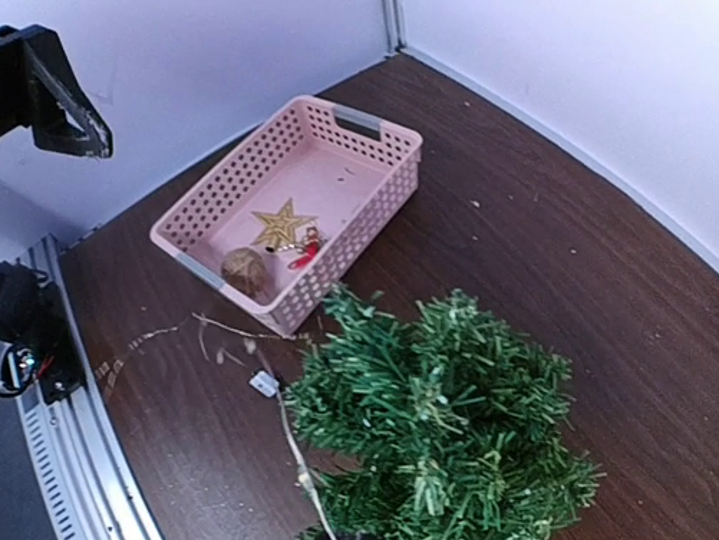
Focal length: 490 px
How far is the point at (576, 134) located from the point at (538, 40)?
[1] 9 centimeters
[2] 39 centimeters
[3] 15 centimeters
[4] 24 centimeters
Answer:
[3] 15 centimeters
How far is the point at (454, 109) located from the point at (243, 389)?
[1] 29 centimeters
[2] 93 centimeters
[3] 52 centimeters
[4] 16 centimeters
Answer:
[3] 52 centimeters
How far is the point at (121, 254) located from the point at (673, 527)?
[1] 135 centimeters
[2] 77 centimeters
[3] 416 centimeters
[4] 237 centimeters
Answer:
[2] 77 centimeters
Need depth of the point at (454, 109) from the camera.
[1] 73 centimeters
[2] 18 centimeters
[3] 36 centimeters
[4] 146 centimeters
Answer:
[1] 73 centimeters
